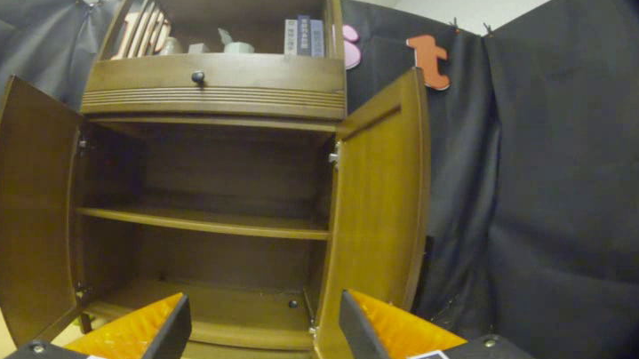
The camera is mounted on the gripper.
Input: Order the point at (x=484, y=211) and the dark knob at (x=197, y=77) by distance to the camera: which is closest? Reply in plain English.
Output: Between the point at (x=484, y=211) and the dark knob at (x=197, y=77), the one closer to the camera is the dark knob at (x=197, y=77).
Input: Order the point at (x=434, y=204) and the point at (x=91, y=123) by distance to the camera: which is closest? Reply in plain English.
Output: Between the point at (x=434, y=204) and the point at (x=91, y=123), the one closer to the camera is the point at (x=91, y=123).
Input: Order the point at (x=385, y=107) and the point at (x=286, y=39) by distance to the camera: which is closest? Reply in plain English.
Output: Between the point at (x=385, y=107) and the point at (x=286, y=39), the one closer to the camera is the point at (x=385, y=107).
Input: What's the distance between the point at (x=385, y=107) and the dark knob at (x=197, y=77)? Reply in plain English.
Output: The distance from the point at (x=385, y=107) to the dark knob at (x=197, y=77) is 358 millimetres.
Input: If I drew a straight line from the point at (x=484, y=211) to the point at (x=91, y=123), how long would it be? Reply in plain English.
Output: In the real scene, the point at (x=484, y=211) and the point at (x=91, y=123) are separated by 1284 millimetres, point to point.
Input: Report the point-to-point distance between the point at (x=434, y=204) and the point at (x=481, y=204). Reply in plain English.
Output: The Euclidean distance from the point at (x=434, y=204) to the point at (x=481, y=204) measures 216 millimetres.
Input: What's the distance between the point at (x=286, y=39) and the point at (x=186, y=18)? Reply in plain English.
Output: Straight-line distance, the point at (x=286, y=39) to the point at (x=186, y=18): 442 millimetres.
Input: Estimate how far from the lens the point at (x=481, y=204) is. Reply in plain English.
Output: From the lens, the point at (x=481, y=204) is about 974 millimetres away.
